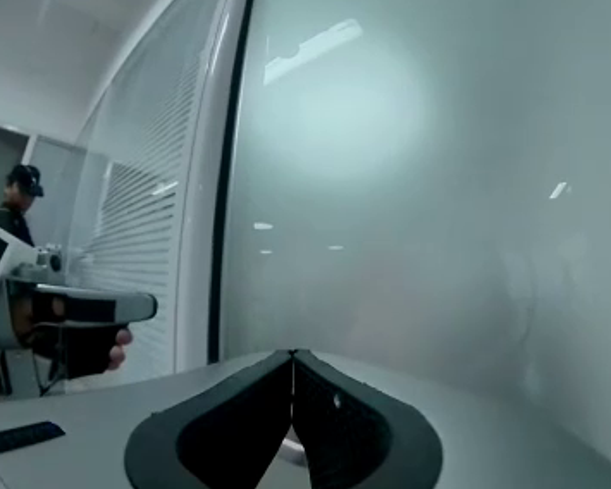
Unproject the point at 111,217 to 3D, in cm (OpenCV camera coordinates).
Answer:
(-59.4, -7.3, 67.0)

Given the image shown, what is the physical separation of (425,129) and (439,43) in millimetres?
130

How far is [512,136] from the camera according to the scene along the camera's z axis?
21.8cm

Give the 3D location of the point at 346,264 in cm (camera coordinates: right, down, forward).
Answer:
(4.9, 2.4, 30.8)

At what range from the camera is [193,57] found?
50.6cm

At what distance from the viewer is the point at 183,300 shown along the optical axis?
14.43 inches

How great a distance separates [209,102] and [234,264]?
296 millimetres

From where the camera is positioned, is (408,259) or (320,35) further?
(320,35)

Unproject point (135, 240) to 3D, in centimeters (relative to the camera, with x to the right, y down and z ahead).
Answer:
(-39.5, -0.5, 53.3)

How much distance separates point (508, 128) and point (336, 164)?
0.205m

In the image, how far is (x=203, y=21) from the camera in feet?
1.731

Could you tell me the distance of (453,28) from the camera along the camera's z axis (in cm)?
25.1

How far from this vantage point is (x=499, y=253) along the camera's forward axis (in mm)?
220

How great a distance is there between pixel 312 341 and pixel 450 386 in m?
0.163

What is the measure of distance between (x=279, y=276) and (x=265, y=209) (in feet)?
0.344

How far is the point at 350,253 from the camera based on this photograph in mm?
307

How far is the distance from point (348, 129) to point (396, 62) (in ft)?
0.380

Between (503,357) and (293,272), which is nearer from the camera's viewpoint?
(503,357)

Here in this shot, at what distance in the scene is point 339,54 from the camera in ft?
1.135

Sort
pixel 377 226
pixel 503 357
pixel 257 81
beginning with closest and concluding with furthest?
pixel 503 357, pixel 377 226, pixel 257 81

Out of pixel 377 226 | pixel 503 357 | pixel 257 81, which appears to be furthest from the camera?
pixel 257 81

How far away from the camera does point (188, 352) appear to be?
1.154 feet

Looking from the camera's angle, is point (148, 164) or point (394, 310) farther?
point (148, 164)
